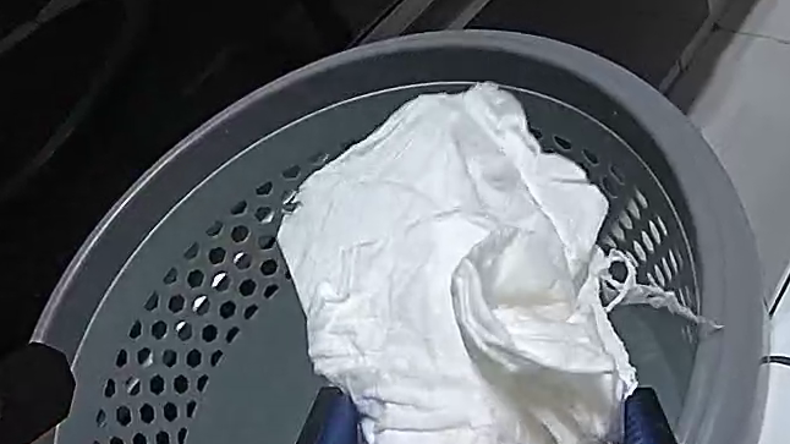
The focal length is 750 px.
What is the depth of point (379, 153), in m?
0.144
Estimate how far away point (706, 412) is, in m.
0.160
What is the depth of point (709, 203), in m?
0.195
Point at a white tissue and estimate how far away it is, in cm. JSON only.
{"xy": [444, 258], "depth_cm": 12.0}
